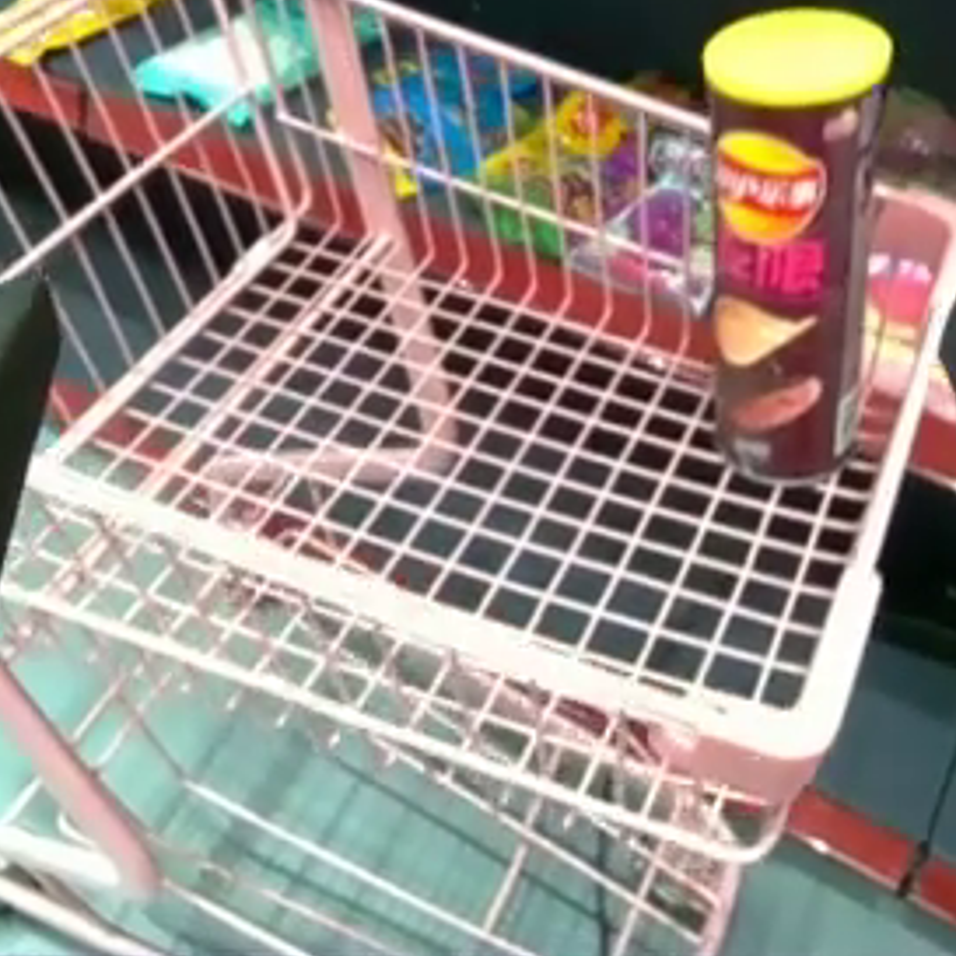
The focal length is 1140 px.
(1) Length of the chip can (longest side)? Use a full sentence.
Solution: A ruler laid along the chip can would read about 21.5 cm.
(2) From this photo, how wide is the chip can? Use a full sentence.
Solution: In reality, the chip can is 6.0 cm wide.
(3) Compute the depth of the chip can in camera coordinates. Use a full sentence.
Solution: From the viewpoint of this photo, the chip can is 46.0 cm away.
